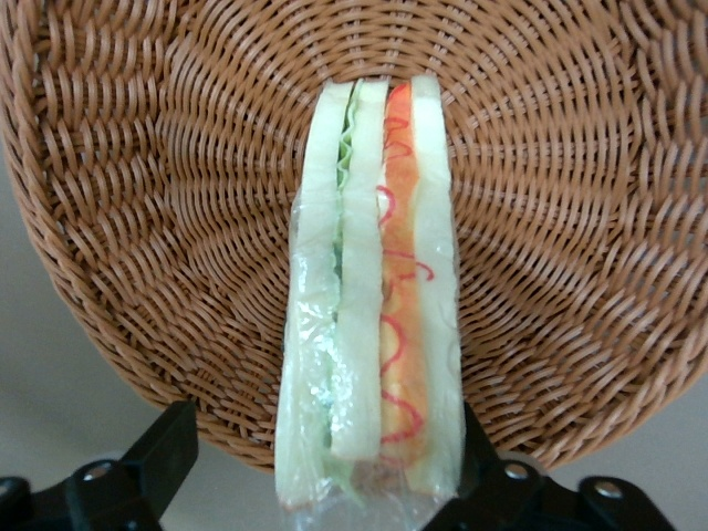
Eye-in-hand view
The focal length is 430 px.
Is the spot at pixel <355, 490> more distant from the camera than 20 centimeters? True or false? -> false
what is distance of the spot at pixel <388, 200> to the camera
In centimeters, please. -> approximately 13.8 centimeters
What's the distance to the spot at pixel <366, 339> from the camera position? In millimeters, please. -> approximately 116 millimeters
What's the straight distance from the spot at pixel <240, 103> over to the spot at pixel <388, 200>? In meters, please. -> approximately 0.098 meters
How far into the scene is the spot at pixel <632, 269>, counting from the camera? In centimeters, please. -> approximately 18.4 centimeters
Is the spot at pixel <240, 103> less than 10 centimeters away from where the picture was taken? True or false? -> false
